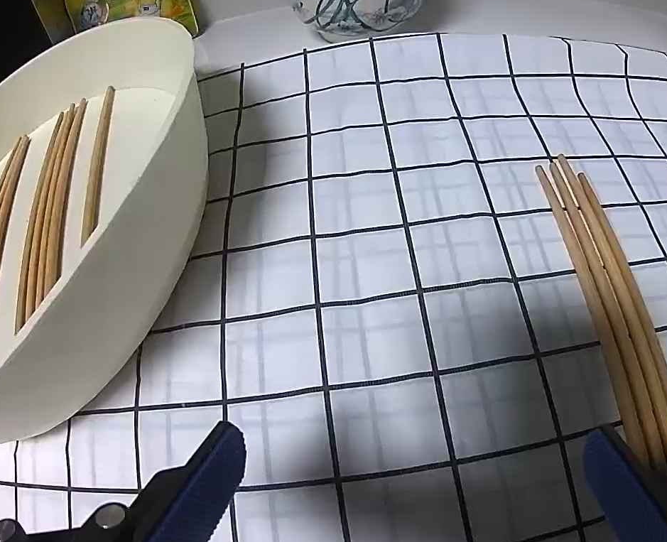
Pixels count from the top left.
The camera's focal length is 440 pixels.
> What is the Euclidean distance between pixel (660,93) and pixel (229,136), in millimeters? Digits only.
317
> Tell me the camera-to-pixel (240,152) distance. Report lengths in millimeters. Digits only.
262
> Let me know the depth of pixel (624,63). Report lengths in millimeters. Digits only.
245
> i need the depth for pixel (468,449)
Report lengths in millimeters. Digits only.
158
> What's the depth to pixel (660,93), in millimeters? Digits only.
245
